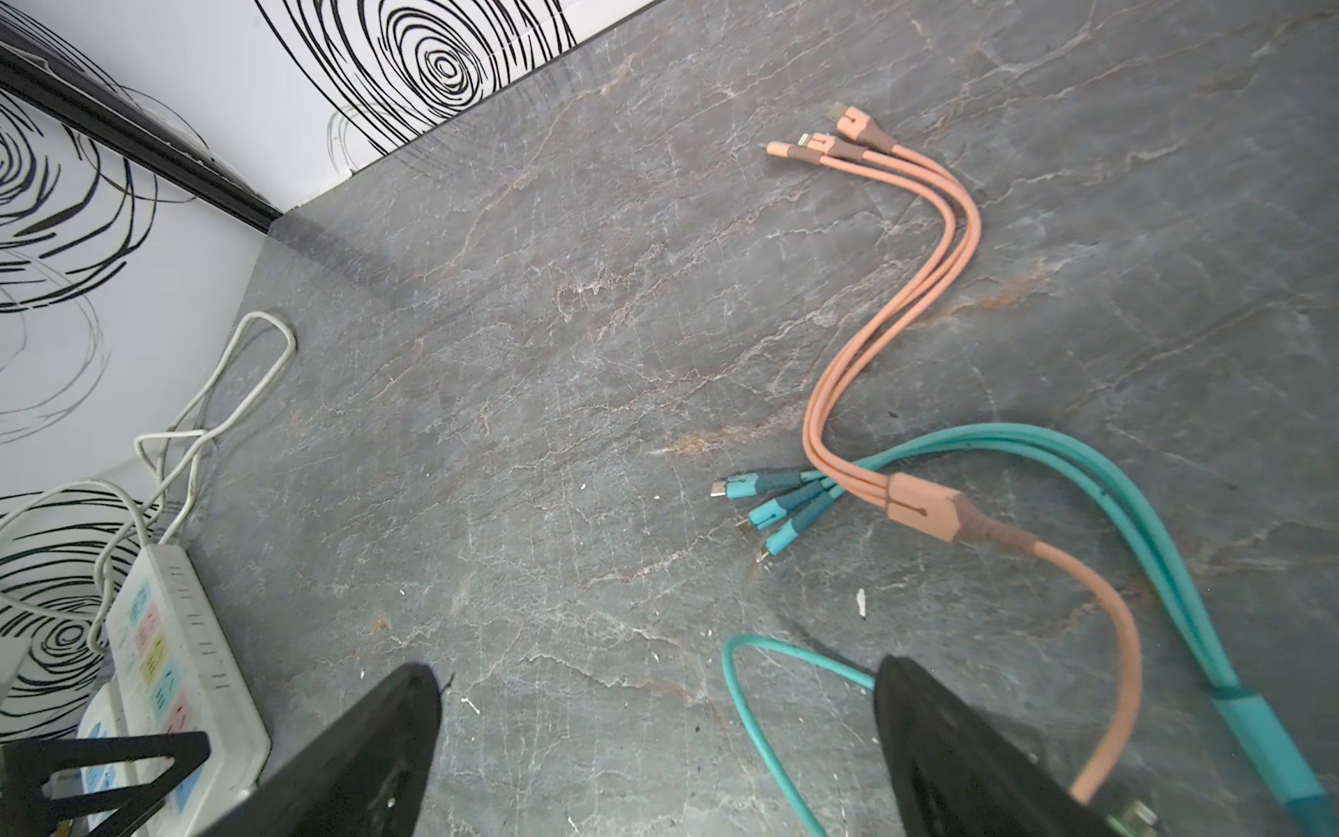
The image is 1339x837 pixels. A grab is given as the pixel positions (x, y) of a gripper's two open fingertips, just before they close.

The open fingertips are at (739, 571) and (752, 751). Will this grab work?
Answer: Yes

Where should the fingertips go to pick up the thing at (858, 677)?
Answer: [[739, 603], [772, 704]]

